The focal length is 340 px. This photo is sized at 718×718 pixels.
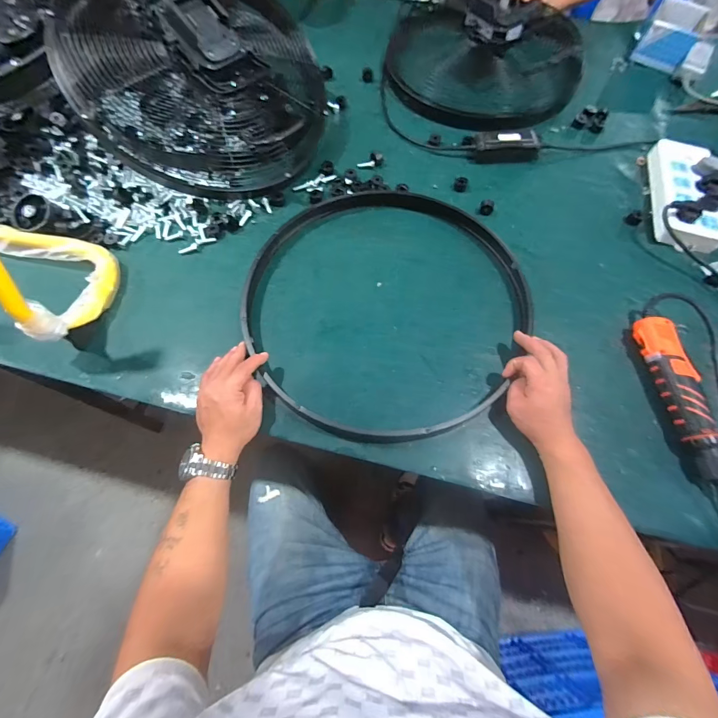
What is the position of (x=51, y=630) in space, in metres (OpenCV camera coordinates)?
(-0.959, 0.844, 1.070)

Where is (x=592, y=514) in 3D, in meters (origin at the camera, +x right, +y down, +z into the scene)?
(0.258, 0.172, 0.380)

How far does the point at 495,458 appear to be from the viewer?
45.1cm

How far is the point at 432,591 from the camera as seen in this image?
53.5 cm

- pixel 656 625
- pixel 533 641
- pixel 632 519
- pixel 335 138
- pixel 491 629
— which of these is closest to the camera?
pixel 656 625

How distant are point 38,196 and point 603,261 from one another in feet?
3.279

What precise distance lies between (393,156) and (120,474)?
1371 millimetres

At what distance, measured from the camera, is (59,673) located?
1017mm

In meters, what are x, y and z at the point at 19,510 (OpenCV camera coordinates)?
(-1.192, 0.533, 1.205)

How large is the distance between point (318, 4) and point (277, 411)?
1.170m

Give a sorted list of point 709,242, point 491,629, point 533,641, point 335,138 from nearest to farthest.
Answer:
point 491,629
point 709,242
point 335,138
point 533,641

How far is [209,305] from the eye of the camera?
56.9cm

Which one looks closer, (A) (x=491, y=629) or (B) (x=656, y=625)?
(B) (x=656, y=625)

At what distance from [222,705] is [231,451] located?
0.768 ft

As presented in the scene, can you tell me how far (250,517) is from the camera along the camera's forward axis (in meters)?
0.659

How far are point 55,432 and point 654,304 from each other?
71.23 inches

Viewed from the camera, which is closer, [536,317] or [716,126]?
[536,317]

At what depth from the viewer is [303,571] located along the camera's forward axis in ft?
1.825

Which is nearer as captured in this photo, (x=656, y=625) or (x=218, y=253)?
(x=656, y=625)

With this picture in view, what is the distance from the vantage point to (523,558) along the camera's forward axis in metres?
1.053

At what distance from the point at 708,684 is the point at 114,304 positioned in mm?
839

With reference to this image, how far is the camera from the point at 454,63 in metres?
0.810

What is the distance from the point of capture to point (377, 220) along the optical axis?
24.37 inches
